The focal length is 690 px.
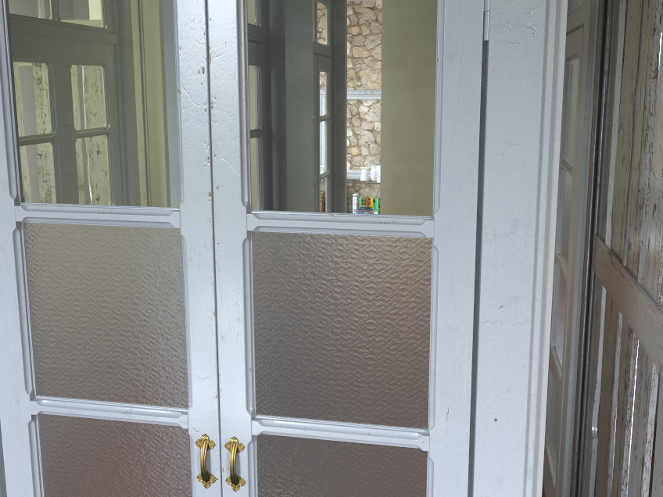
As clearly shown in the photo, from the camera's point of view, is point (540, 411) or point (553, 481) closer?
point (540, 411)

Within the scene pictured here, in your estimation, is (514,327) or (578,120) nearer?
(514,327)

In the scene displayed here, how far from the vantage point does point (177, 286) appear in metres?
1.44

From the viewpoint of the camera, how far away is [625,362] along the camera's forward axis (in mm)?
1778

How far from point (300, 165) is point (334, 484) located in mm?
664

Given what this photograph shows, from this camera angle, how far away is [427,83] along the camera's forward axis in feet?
4.08

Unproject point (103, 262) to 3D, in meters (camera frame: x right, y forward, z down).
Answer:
(-0.47, 1.46, 0.03)

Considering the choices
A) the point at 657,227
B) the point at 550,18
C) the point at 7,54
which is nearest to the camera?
the point at 550,18

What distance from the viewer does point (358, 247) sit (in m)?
1.34

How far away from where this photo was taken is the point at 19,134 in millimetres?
1428

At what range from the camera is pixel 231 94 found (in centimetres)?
131

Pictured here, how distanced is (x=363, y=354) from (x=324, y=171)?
371mm

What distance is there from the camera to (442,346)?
1335 mm

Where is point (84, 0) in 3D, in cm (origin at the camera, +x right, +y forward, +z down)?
(-48, 134, -49)

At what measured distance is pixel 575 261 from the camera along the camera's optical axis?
2.49m

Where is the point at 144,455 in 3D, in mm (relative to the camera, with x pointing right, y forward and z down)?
(-405, 1542, 448)

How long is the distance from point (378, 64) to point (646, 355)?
92cm

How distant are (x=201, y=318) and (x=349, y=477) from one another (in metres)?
0.45

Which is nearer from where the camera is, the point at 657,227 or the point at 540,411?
the point at 540,411

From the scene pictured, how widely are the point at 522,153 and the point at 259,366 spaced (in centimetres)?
67

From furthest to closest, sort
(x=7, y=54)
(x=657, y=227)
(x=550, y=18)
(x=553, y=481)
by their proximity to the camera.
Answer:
1. (x=553, y=481)
2. (x=657, y=227)
3. (x=7, y=54)
4. (x=550, y=18)

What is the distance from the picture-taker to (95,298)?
1.48m

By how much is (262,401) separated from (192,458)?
0.21 m
